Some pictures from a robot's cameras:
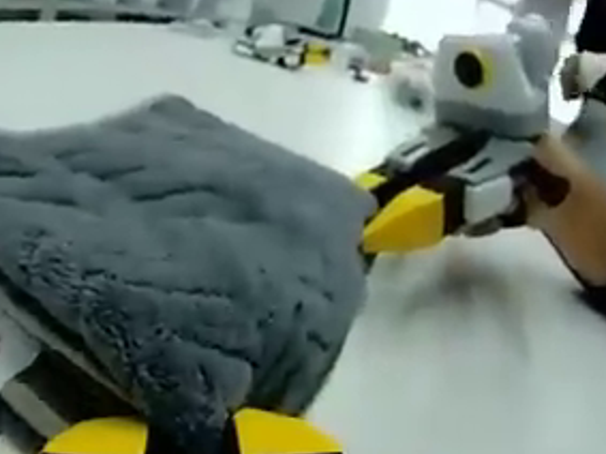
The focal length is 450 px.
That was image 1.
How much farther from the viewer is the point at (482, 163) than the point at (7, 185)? Around 15.8 centimeters.
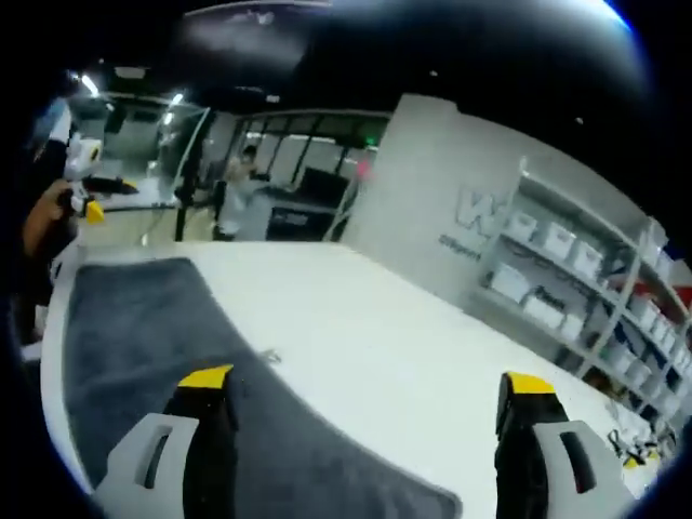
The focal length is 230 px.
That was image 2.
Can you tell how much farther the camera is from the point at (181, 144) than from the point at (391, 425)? Around 11.6 centimeters.
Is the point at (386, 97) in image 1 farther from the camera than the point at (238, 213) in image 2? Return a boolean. False
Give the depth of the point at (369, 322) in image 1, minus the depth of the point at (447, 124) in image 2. -195.0 centimeters.
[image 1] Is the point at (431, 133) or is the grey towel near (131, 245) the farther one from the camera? The point at (431, 133).
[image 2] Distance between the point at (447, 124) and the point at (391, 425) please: Around 292.0 centimeters.
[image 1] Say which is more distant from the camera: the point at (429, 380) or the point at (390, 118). The point at (390, 118).
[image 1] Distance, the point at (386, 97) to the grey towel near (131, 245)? Around 118.3 centimeters.
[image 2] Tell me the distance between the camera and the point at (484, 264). Around 194.0 centimeters.
